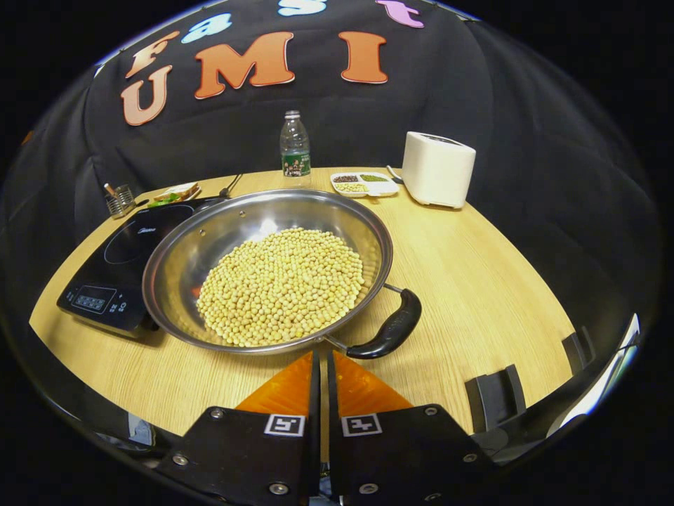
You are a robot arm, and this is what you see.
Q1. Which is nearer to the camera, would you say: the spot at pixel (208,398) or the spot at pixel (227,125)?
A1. the spot at pixel (208,398)

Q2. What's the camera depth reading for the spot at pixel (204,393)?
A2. 14.5cm

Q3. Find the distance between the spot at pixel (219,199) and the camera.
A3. 38.2cm

